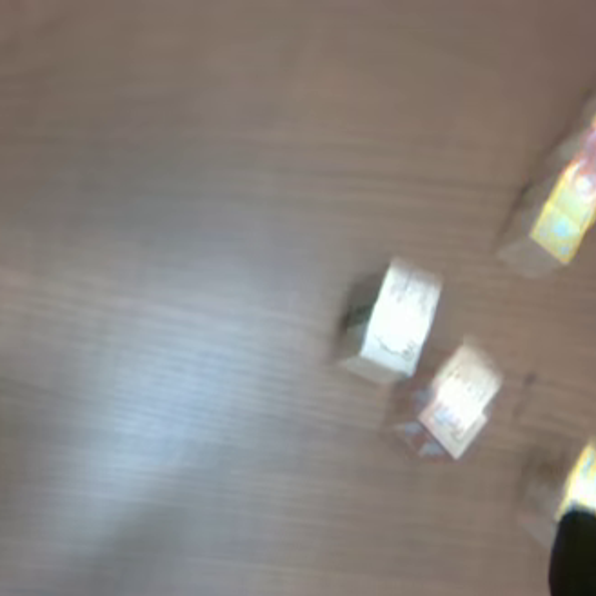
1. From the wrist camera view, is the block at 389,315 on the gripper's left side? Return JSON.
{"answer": false}
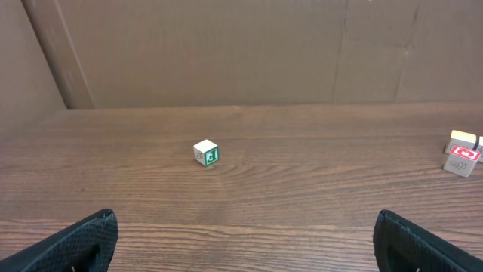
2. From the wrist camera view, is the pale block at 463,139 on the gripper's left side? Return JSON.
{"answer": false}
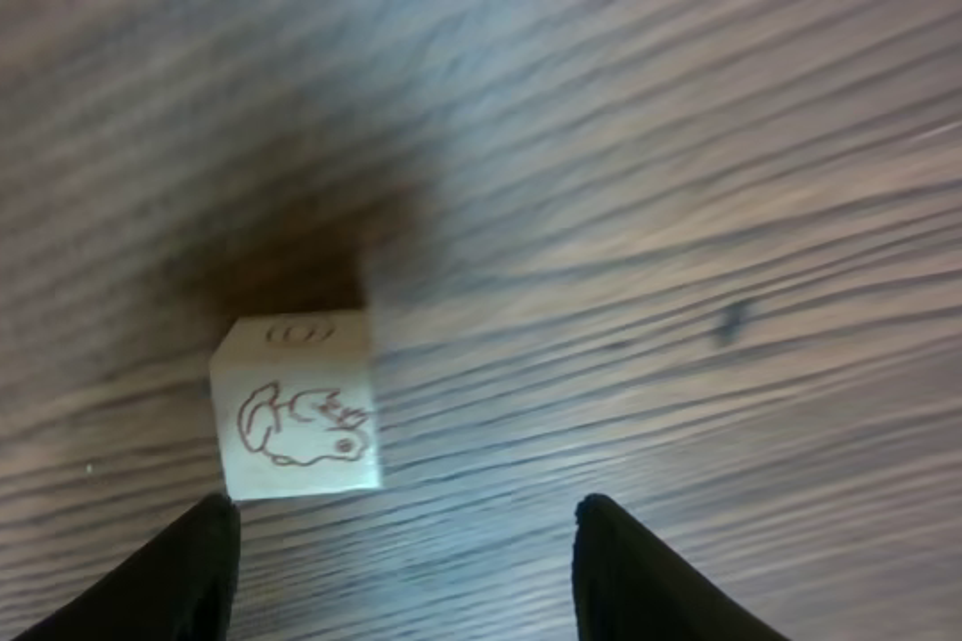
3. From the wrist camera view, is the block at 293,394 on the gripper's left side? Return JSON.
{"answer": true}
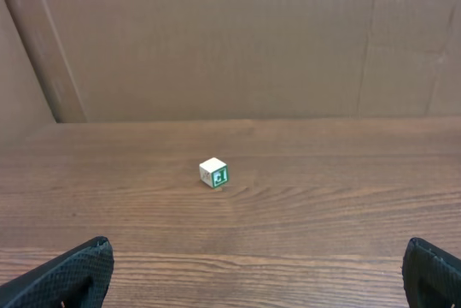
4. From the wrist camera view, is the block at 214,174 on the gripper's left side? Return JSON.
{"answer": true}
